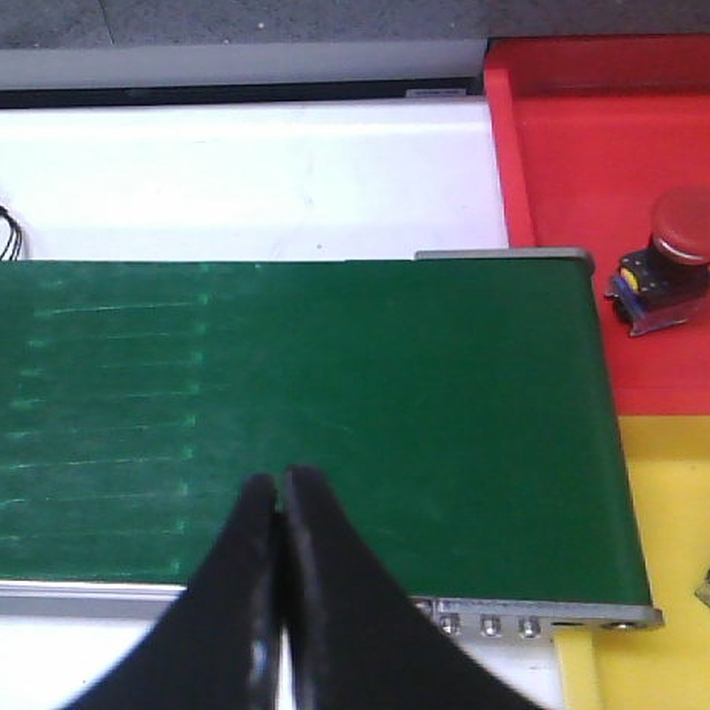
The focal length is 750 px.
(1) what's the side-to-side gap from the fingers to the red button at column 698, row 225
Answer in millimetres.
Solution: Right 181 mm
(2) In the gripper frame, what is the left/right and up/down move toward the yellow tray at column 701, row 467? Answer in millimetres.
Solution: Right 191 mm and down 110 mm
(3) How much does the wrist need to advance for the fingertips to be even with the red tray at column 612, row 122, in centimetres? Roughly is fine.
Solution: 37 cm
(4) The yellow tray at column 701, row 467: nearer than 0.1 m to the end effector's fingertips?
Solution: Nope
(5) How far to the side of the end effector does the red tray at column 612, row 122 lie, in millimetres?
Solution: Right 201 mm
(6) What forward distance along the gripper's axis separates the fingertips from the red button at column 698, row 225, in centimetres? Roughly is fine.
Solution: 22 cm
